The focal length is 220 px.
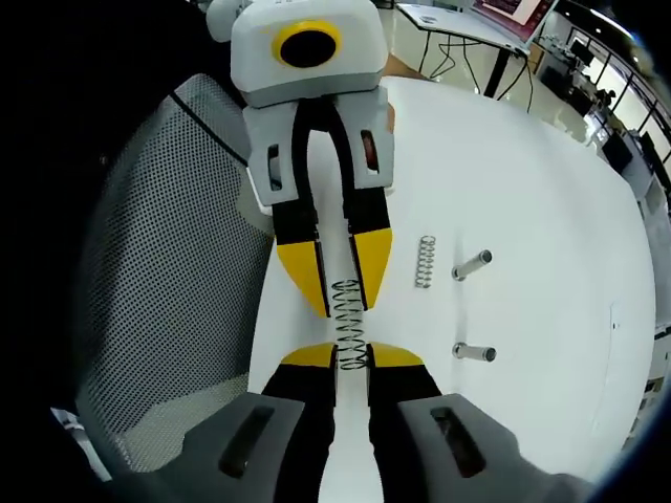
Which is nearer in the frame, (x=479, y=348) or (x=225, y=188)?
(x=479, y=348)

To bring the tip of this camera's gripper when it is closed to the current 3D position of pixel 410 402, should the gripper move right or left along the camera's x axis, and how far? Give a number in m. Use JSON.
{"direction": "right", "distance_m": 0.017}

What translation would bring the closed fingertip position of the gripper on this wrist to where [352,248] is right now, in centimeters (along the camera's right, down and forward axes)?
(0.1, -6.2, -0.7)

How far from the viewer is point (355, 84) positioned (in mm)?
95

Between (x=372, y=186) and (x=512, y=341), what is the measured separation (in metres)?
0.225

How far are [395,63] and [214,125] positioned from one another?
16.09 inches

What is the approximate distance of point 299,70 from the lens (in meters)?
0.076

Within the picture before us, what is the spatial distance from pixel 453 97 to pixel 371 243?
1.379 feet

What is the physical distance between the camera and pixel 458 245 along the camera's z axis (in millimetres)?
221

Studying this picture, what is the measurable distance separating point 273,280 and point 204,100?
202 mm

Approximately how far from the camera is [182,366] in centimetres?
15.1

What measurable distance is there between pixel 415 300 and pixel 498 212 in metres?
0.164

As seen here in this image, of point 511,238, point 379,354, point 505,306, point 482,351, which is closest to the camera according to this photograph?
point 379,354

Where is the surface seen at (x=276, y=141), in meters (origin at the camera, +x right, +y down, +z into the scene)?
(-0.037, -0.058, 0.107)

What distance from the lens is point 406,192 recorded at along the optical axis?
9.77 inches

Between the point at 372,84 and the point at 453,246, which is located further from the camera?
the point at 453,246

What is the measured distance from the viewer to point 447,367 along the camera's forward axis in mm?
176

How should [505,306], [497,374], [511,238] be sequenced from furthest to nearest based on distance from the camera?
[511,238], [505,306], [497,374]

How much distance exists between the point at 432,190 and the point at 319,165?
0.145 meters

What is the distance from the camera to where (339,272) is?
21.8 centimetres

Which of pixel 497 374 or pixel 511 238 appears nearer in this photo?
pixel 497 374

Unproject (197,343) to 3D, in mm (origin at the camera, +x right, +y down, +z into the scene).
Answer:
(-146, 94, 172)

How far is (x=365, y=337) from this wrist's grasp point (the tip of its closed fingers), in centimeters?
7.3

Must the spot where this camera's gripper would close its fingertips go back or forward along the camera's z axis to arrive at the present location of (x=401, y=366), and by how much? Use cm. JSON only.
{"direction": "back", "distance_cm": 4.2}

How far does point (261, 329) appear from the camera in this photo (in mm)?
202

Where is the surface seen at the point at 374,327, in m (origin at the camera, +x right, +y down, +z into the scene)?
(0.028, 0.073, 0.197)

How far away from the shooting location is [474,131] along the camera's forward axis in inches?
11.42
